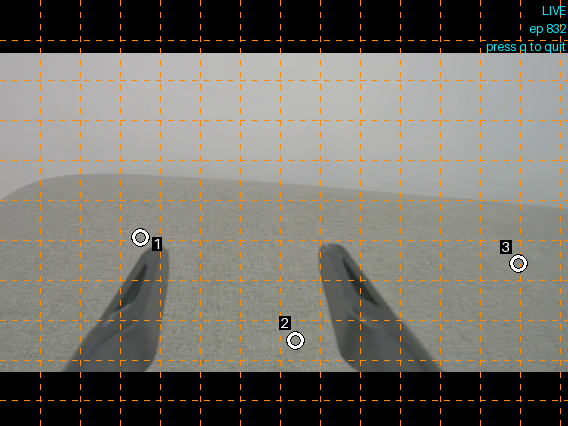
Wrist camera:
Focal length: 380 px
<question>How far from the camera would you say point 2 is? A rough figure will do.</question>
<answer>26 cm</answer>
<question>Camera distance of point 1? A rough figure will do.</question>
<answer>33 cm</answer>
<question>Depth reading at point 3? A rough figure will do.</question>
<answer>35 cm</answer>
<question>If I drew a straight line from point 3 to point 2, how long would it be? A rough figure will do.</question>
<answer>22 cm</answer>
